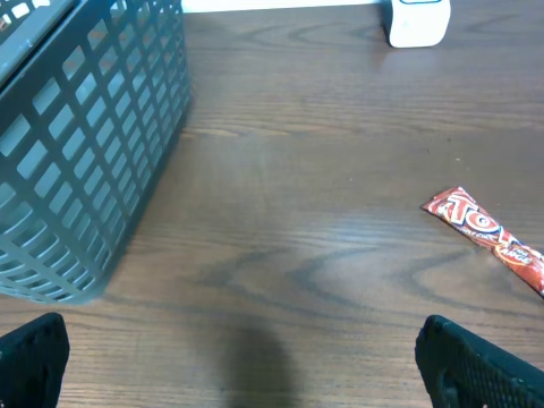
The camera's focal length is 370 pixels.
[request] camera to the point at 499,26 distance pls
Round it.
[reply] 67 cm.
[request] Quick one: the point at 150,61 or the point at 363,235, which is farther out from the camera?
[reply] The point at 363,235.
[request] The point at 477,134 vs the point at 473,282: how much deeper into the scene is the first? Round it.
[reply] 12 cm.
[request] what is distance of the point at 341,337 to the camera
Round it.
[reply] 37 cm.
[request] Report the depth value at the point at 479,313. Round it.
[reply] 39 cm.
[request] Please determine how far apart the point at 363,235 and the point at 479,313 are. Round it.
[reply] 14 cm.
